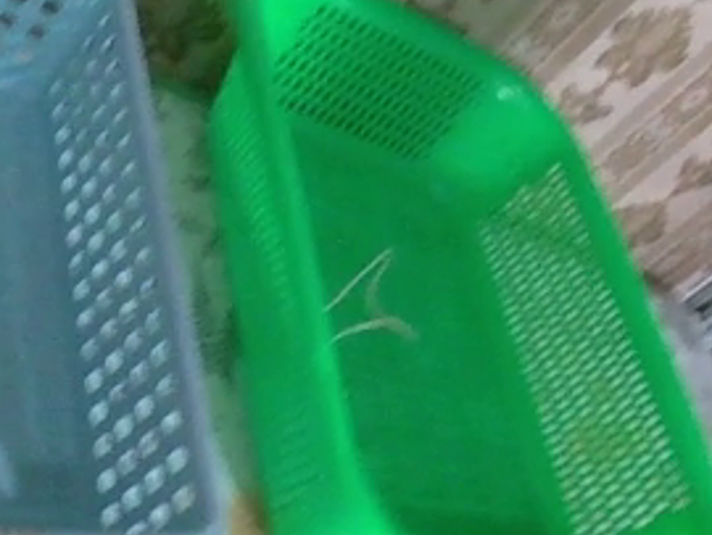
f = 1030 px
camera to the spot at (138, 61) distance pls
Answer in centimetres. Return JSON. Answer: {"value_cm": 46.1}
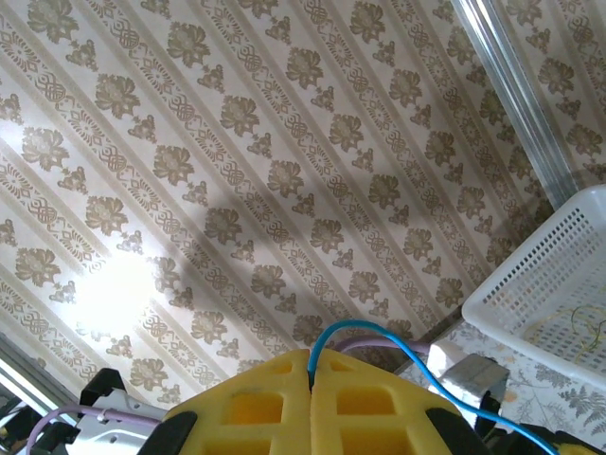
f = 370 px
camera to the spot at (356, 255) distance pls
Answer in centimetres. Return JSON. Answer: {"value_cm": 73.0}
